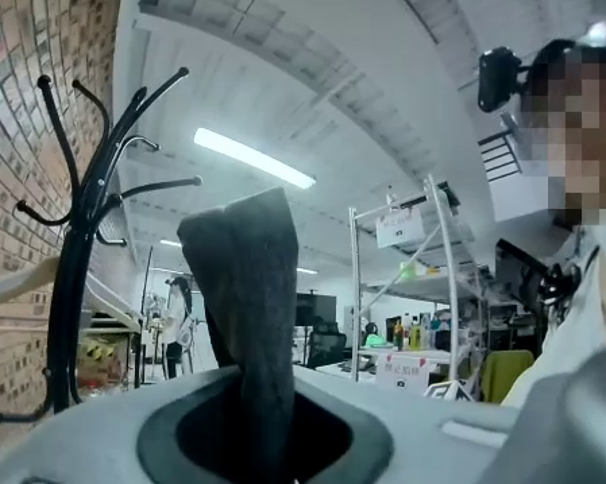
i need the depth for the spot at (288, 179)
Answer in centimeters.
About 191.2cm.
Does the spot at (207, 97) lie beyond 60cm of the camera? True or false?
True.
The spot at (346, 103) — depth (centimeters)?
About 161.5cm.
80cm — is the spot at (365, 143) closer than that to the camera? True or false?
False.
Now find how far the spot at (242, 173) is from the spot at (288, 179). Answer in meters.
About 0.842m.
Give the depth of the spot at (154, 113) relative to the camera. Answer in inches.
About 57.0in.
